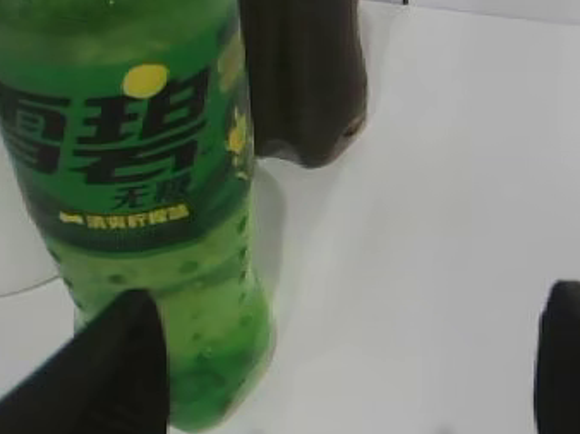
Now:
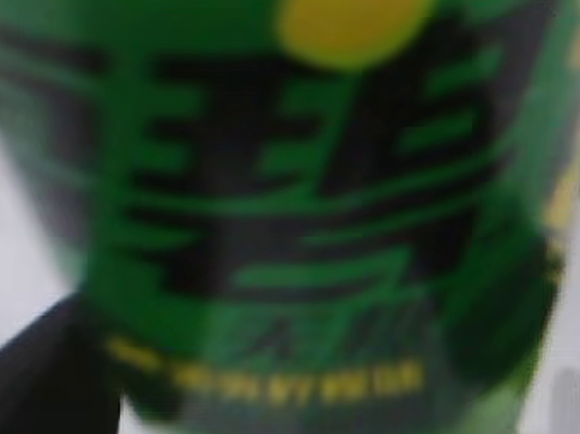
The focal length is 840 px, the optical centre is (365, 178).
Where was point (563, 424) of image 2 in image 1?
[291, 277]
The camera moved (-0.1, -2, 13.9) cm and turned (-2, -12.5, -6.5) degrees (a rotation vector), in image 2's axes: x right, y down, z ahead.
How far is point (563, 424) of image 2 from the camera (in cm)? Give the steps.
In image 1: (291, 277)
Lens distortion: small
With the camera's turn undone = (291, 277) rotated by (2, 12.5, 6.5) degrees = (466, 249)
Shift in y = 249 - 424 = -175 px
Pixels from centre = 249 - 178 = 71 px
Depth = (focal length * move down - pixels from centre * move ahead) / shift = (840 * (-2) - 71 * 13.9) / (-175) = (-1680 - 986.9) / (-175) = -2666.9 / (-175) = 15.2 cm
